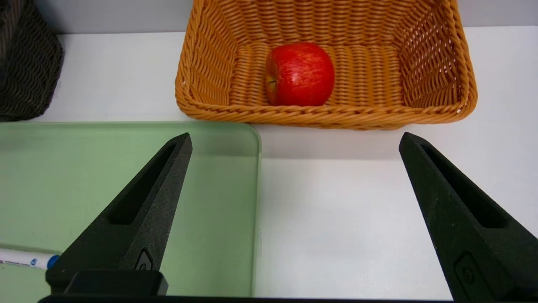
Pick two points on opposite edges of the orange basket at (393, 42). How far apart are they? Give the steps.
True span ≈ 29.6 cm
Edges: (178, 64), (471, 64)
Apparent span = 471 - 178 = 293 px
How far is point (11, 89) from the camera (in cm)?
32.1
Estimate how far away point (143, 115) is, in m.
0.373
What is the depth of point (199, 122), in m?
0.357
